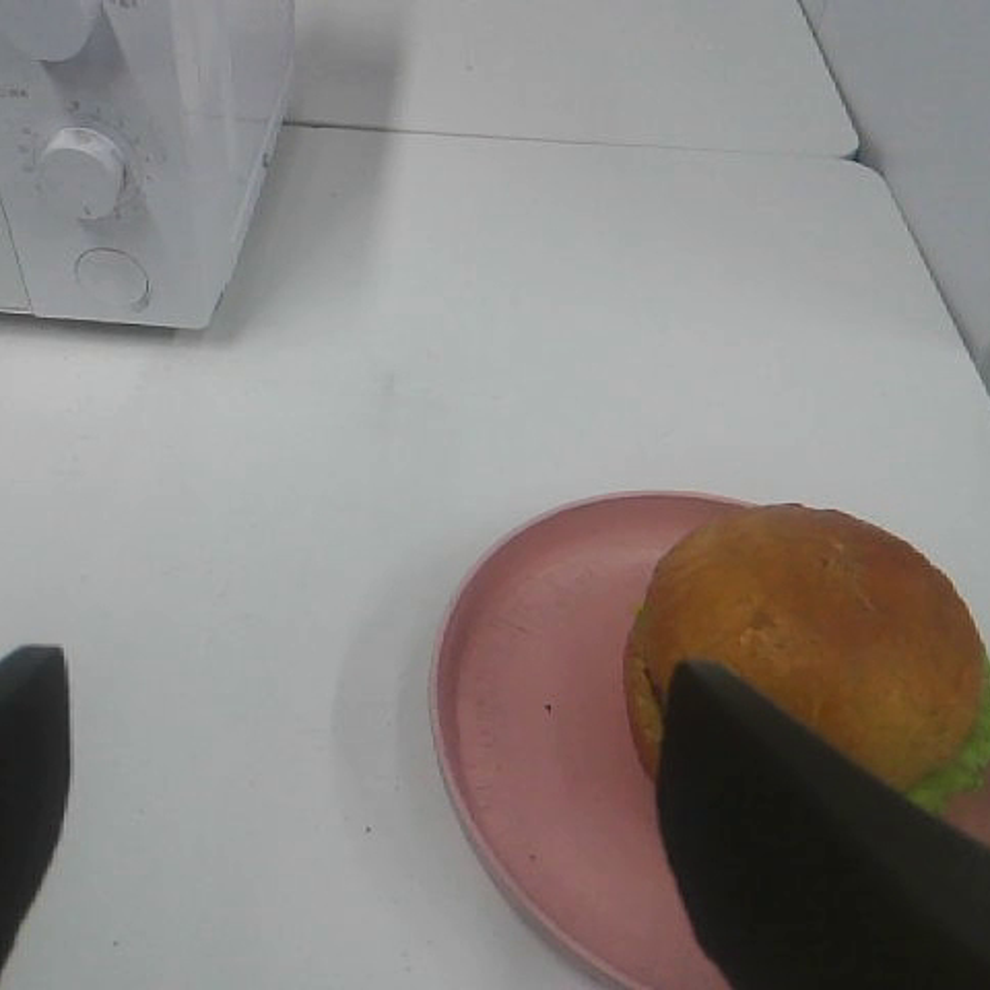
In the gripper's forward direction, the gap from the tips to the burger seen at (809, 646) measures 15.6 cm.
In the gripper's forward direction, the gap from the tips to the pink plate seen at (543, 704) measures 23.1 cm.
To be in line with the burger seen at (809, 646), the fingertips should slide 12.8 cm to the right.
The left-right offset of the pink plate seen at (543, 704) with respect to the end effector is 6.8 cm to the right.
